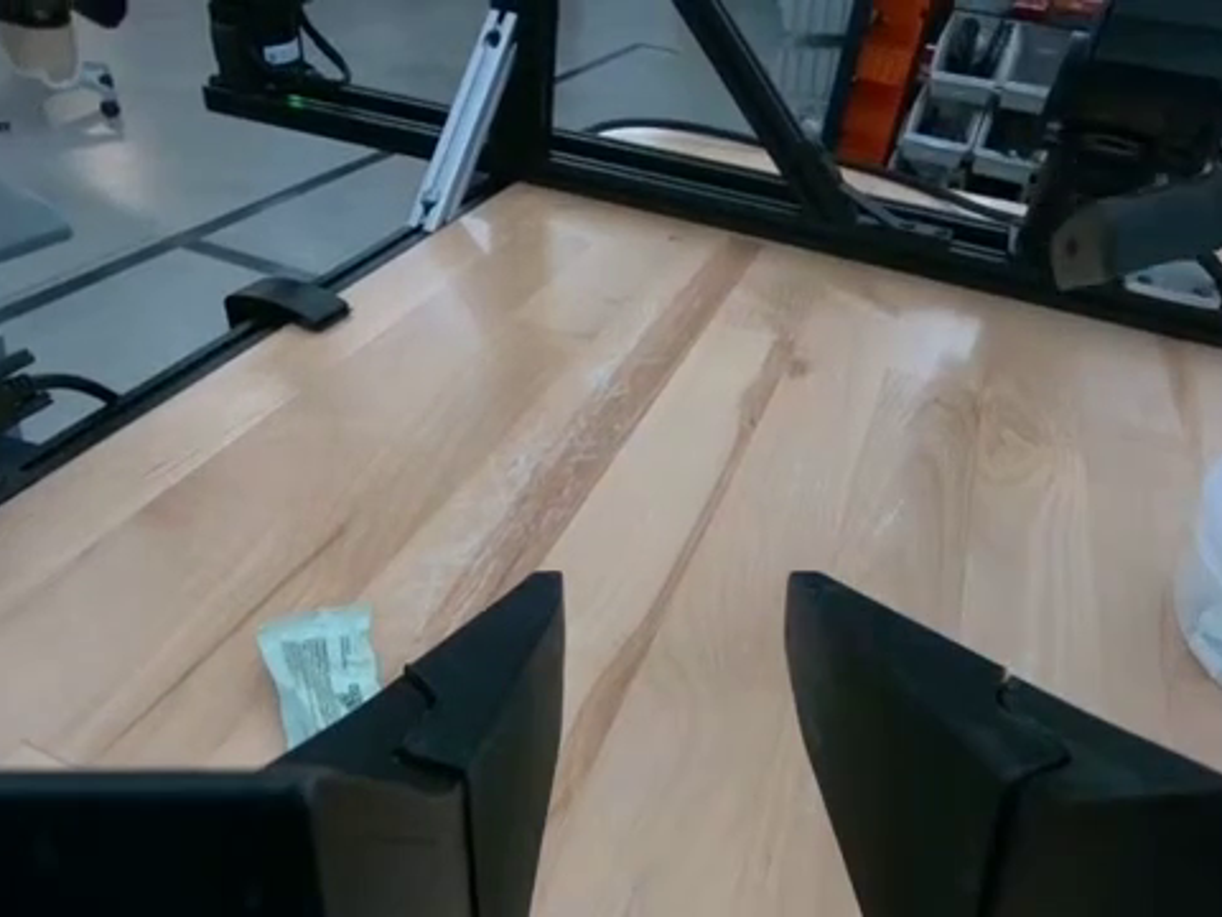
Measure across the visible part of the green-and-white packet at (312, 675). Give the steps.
Physical size ≈ 2.9 cm
Edge pixels: (276, 686), (376, 657)
Apparent size = √((376 - 276)² + (686 - 657)²) = 104 px
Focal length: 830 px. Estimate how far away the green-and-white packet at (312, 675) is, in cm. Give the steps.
Distance = focal length · physical size / apparent size = 830 · 2.9 / 104 = 23.1 cm
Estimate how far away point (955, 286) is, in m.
0.500
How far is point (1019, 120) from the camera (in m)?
1.769
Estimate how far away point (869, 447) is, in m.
0.360
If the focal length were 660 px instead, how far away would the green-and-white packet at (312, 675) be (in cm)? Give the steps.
Distance = focal length · physical size / apparent size = 660 · 2.9 / 104 = 18.4 cm
